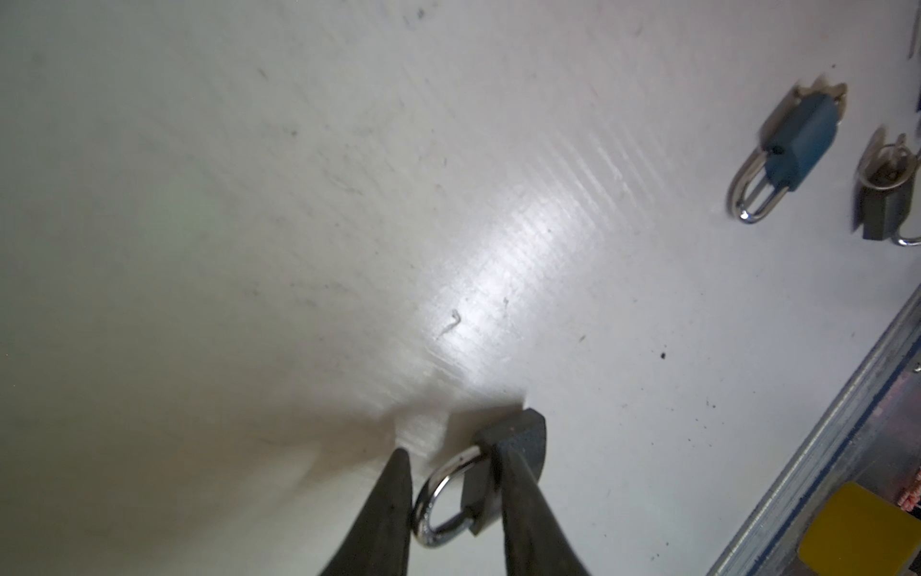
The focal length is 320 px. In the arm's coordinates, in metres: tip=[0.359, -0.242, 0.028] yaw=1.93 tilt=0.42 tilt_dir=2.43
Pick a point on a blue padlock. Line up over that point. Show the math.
Blue padlock: pixel (791, 152)
Where the gripper would land: (454, 469)
Error right in the picture ≈ 0.139 m
Error up in the picture ≈ 0.089 m
Picture right, in the arm's axes = (cos(yaw), sin(yaw)) = (cos(1.93), sin(1.93)) = (-0.352, 0.936)
Picture up, in the arm's axes = (-sin(yaw), cos(yaw)) = (-0.936, -0.352)
Move = error right * picture right + error up * picture up = 0.139 * (-0.352, 0.936) + 0.089 * (-0.936, -0.352) = (-0.132, 0.099) m
Goal = tip + move = (0.359, -0.242) + (-0.132, 0.099) = (0.227, -0.143) m
Length of the move = sqrt((-0.132)^2 + 0.099^2) = 0.165 m
Lined up to begin with (within 0.02 m)? 0.165 >= 0.02, so no
